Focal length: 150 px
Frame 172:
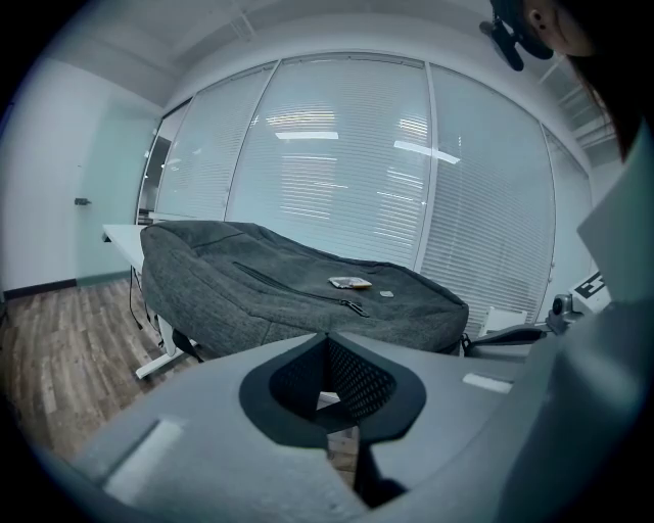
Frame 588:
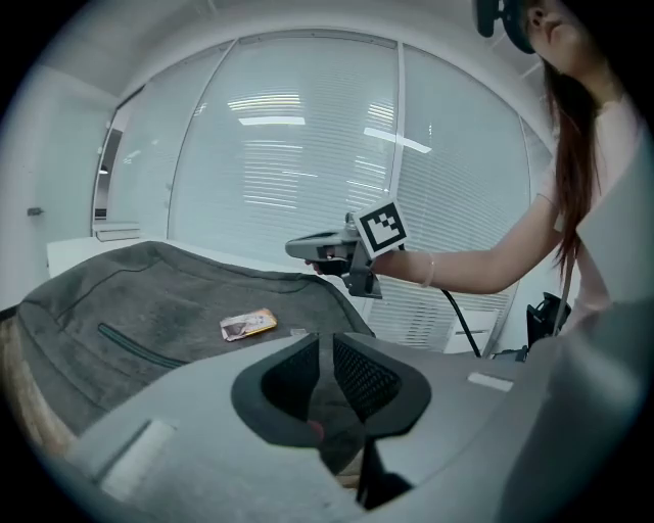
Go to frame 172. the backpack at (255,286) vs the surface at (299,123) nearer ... the backpack at (255,286)
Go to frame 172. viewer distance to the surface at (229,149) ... 81 cm
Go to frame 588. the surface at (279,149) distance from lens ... 57 cm
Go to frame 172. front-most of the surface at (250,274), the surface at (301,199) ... the surface at (250,274)
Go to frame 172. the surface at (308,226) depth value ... 76 cm
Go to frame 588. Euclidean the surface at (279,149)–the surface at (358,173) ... 36 cm
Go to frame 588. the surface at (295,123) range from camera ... 55 cm
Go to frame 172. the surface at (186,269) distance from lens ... 10 cm
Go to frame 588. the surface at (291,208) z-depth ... 61 cm
